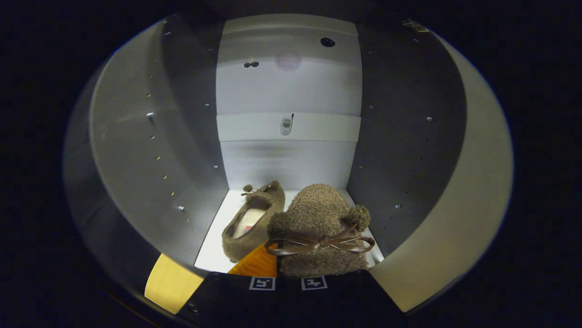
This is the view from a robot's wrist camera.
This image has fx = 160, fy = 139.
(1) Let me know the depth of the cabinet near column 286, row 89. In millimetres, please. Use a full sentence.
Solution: The camera sees the cabinet near column 286, row 89 at a depth of 298 mm.
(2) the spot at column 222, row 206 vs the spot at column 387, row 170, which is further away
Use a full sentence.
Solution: Of the pair the spot at column 222, row 206 and the spot at column 387, row 170, the one farther out is the spot at column 222, row 206.
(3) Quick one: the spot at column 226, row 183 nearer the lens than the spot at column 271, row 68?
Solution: No.
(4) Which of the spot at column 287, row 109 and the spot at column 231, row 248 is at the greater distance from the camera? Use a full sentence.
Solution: Comparing the spot at column 231, row 248 and the spot at column 287, row 109, the more distant object is the spot at column 287, row 109.
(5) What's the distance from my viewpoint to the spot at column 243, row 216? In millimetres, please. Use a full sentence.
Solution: The z-distance from the camera to the spot at column 243, row 216 is 261 mm.
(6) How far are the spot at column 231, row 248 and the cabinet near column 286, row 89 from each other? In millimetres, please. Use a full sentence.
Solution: As the crow flies, the spot at column 231, row 248 to the cabinet near column 286, row 89 is 346 mm.
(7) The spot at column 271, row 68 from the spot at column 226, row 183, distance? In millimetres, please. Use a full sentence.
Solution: A string stretched from the spot at column 271, row 68 to the spot at column 226, row 183 would measure 350 mm.
